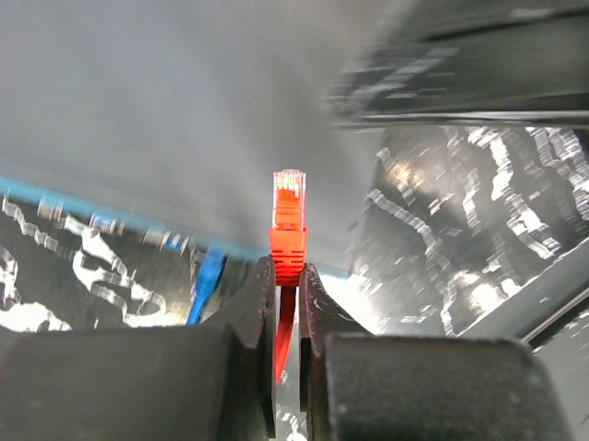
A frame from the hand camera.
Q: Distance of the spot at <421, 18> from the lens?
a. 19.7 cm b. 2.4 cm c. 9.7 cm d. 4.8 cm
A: c
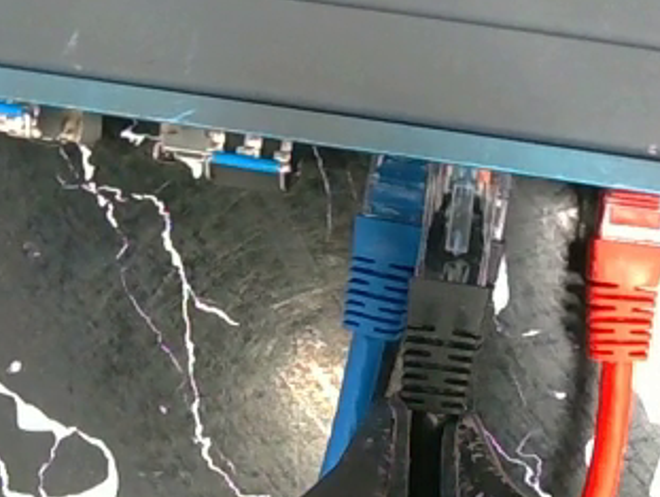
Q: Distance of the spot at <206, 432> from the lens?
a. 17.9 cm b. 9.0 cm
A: a
